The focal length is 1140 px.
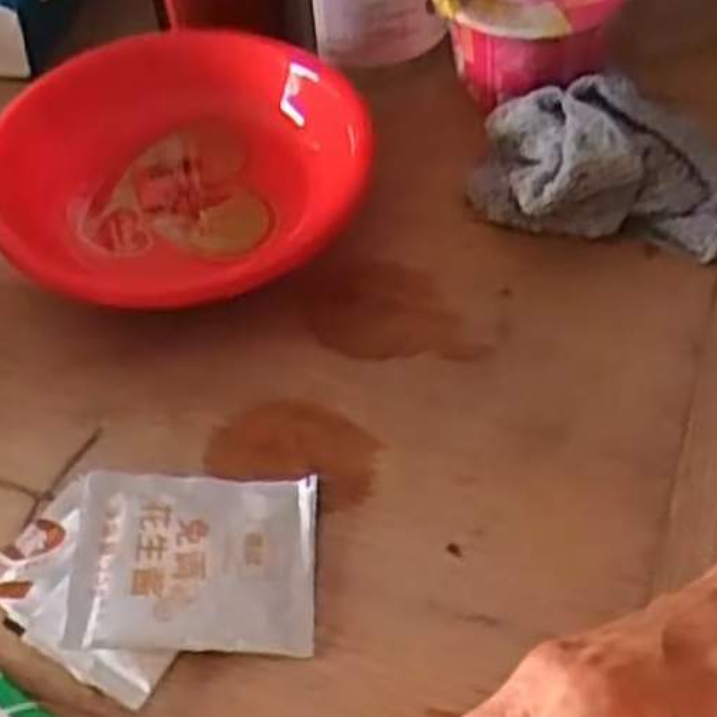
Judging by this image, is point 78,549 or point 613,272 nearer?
point 78,549

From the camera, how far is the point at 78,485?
48.3 centimetres

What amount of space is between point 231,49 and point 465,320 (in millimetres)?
197

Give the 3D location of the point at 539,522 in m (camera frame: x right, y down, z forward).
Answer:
(0.075, 0.068, 0.478)

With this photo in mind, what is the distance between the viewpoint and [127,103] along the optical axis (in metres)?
0.608

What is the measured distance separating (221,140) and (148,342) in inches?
6.02

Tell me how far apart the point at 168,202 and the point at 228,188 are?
0.105ft

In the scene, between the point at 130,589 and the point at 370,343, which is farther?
the point at 370,343

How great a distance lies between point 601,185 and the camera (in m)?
0.551

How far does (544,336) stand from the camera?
0.534 m

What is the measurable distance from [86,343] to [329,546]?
0.514 ft

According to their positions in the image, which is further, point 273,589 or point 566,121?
point 566,121

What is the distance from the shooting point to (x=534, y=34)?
57.6cm

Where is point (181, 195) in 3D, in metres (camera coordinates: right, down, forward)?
(-0.092, -0.084, 0.588)

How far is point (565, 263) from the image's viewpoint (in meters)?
0.559

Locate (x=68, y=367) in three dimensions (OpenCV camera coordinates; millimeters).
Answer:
(-134, 4, 530)

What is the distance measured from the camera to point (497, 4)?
1.911 ft

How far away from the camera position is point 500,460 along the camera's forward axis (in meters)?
0.495

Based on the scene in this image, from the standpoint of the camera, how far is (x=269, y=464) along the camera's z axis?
50.1 cm

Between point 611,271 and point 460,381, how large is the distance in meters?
0.099

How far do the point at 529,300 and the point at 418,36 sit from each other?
0.607ft
